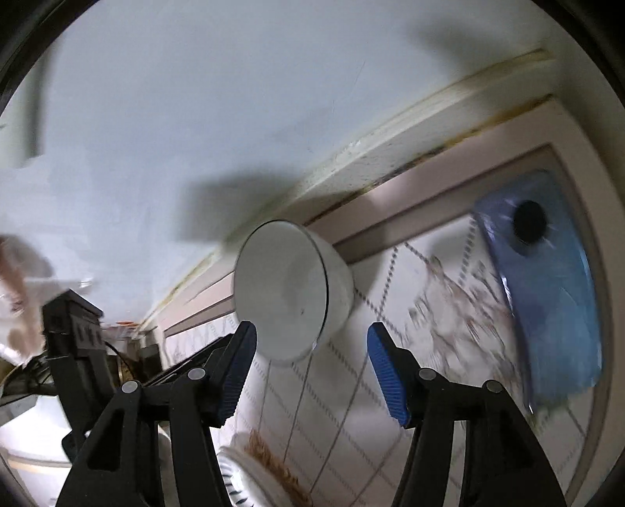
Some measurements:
which one closer to camera, pixel x=256, y=291 or pixel x=160, y=112?
Answer: pixel x=160, y=112
Which sits in front relative to the camera, pixel x=393, y=226 or pixel x=189, y=127?
Answer: pixel x=189, y=127
At which pixel can you see a wall, and how far away, in cm? If something is missing from the image, reply "NOT_FOUND".
Answer: x=176, y=98, 8.3 cm
